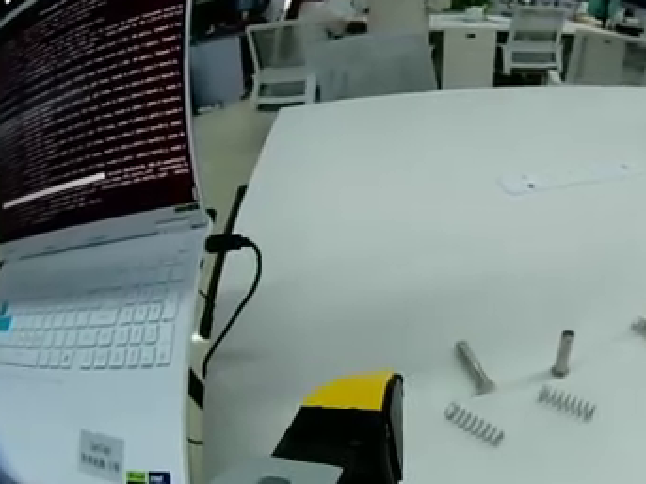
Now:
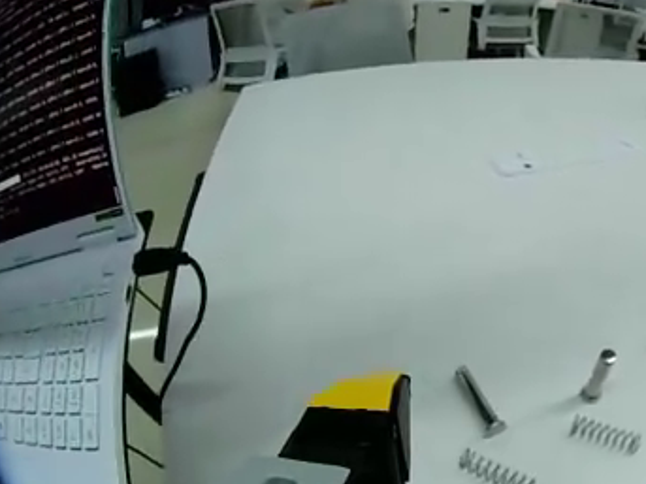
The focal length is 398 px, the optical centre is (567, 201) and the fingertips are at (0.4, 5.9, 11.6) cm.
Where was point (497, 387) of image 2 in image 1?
[490, 358]
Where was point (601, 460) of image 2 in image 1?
[564, 423]
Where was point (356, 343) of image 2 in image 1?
[373, 324]
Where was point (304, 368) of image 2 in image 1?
[329, 342]
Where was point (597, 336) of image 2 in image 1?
[573, 325]
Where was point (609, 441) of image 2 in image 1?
[571, 408]
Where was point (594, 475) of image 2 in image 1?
[558, 435]
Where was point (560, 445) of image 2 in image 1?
[531, 408]
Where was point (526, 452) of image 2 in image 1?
[502, 412]
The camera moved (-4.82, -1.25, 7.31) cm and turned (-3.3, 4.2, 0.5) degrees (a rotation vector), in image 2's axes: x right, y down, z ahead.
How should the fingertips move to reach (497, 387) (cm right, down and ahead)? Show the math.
In image 1: (490, 358)
Lens distortion: large, but it has little effect on this depth
With the camera's turn undone = (490, 358) rotated by (3.3, -4.2, -0.5) degrees = (462, 335)
Parallax in y = 335 − 387 = -52 px
Pixels from centre = 335 − 201 = 134 px
Depth = (focal length × move down − pixels from centre × move ahead) / parallax = (398 × (-1.25) − 134 × 7.31) / (-52) = (-497.5 − 979.54) / (-52) = -1477.04 / (-52) = 28.4 cm
Right of the camera ≈ -5.5 cm
Down from the camera ≈ 14.5 cm
From the fingertips = (right, down, depth) − fingertips = (-5.5, 14.5, 28.4) − (0.4, 5.9, 11.6) = (-5.9, 8.6, 16.8) cm
Between the fingers? no
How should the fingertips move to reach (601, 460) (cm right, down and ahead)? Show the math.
In image 1: (564, 423)
Lens distortion: too large to triangulate
Depth by eye ≈ 24.3 cm
Right of the camera ≈ 2.5 cm
Down from the camera ≈ 18.7 cm
From the fingertips = (right, down, depth) − fingertips = (2.5, 18.7, 24.3) − (0.4, 5.9, 11.6) = (2.1, 12.8, 12.7) cm
Between the fingers? no
